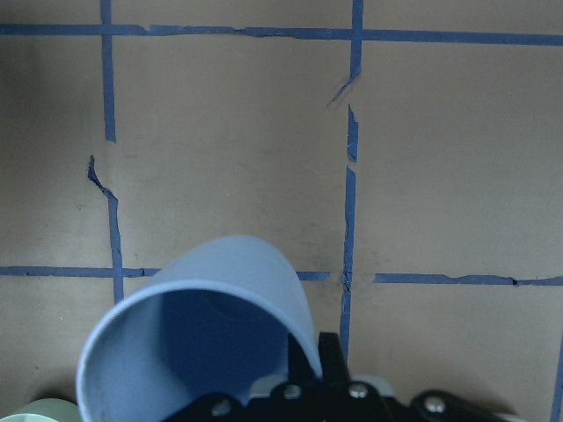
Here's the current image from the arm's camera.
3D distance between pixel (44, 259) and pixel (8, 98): 16.4 cm
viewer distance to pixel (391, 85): 39.0 cm
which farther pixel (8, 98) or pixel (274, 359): pixel (8, 98)
